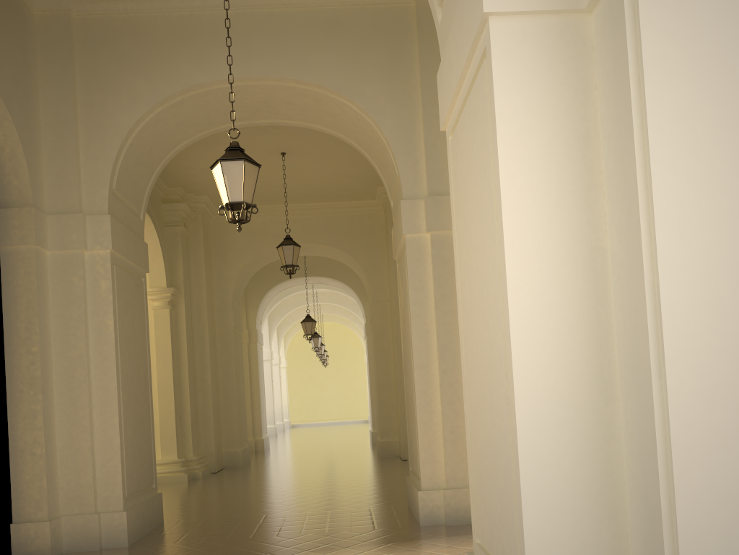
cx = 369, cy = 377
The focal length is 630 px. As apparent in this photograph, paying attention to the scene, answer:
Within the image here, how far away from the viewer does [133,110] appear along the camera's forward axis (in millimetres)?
7726

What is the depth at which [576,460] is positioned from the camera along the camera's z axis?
3275 mm

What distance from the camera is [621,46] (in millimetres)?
3032

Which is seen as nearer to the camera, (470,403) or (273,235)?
(470,403)

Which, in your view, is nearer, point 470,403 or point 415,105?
point 470,403

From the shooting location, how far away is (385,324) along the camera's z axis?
16311 mm

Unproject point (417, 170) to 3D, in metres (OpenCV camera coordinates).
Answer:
(0.60, -2.58, 7.85)

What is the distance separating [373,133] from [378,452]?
9.94m

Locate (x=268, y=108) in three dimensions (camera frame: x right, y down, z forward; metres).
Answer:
(-1.39, -3.69, 8.64)

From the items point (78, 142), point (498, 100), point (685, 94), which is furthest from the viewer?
point (78, 142)

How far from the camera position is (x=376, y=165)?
9.04 metres

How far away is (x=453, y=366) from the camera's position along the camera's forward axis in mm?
7693

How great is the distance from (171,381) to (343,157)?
20.0 ft

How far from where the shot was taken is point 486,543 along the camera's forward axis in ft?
13.7

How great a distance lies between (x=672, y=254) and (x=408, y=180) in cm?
535

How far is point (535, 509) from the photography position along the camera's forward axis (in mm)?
3260

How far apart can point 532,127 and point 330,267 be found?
17.8 meters

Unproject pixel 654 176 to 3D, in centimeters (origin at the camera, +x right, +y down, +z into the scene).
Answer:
(132, -93, 293)

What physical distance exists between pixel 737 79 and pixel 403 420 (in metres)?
12.6

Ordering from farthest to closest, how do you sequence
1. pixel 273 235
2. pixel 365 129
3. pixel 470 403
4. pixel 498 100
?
pixel 273 235 > pixel 365 129 > pixel 470 403 > pixel 498 100

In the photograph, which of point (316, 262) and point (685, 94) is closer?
point (685, 94)

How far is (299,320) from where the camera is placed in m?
33.9

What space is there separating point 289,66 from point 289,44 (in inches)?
11.1
